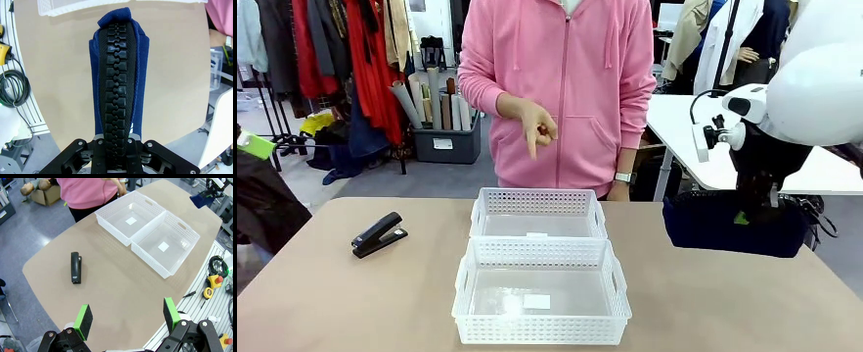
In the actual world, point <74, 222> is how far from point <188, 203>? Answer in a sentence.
In the real scene, point <74, 222> and point <188, 203> are separated by 153.5 cm, point to point.
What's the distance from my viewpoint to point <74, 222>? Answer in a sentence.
The depth of point <74, 222> is 178.9 cm.
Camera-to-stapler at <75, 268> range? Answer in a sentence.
The distance between the camera and the stapler at <75, 268> comes out to 47.0 cm.
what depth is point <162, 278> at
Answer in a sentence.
The depth of point <162, 278> is 52.5 cm.
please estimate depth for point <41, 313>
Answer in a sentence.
The camera is separated from point <41, 313> by 124.0 cm.
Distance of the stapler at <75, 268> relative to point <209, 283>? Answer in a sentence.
A straight line from point <209, 283> to the stapler at <75, 268> would be 73.5 cm long.
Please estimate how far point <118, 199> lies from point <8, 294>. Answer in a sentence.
Taking depth into account, point <118, 199> and point <8, 294> are 172.8 cm apart.
